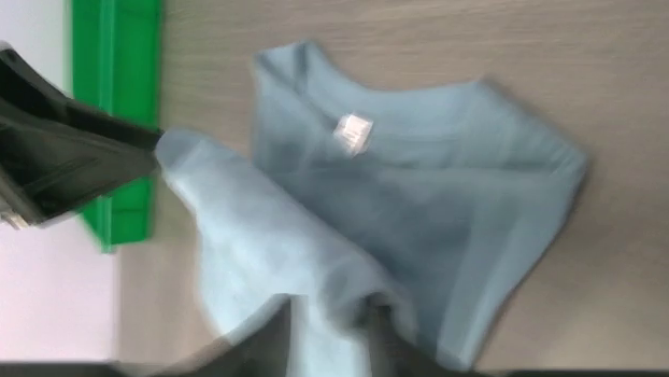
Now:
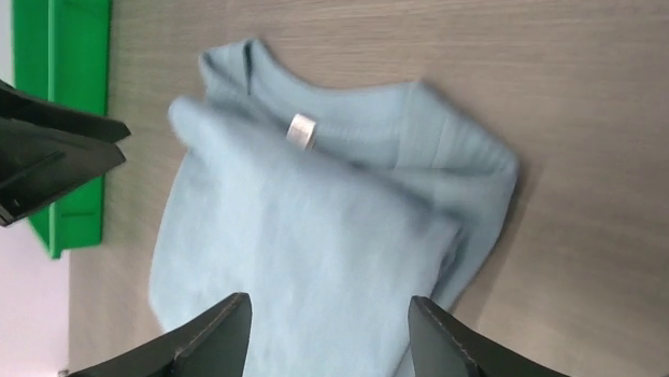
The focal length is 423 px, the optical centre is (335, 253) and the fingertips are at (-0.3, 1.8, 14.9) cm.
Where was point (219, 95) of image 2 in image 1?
[271, 94]
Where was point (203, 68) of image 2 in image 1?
[256, 69]
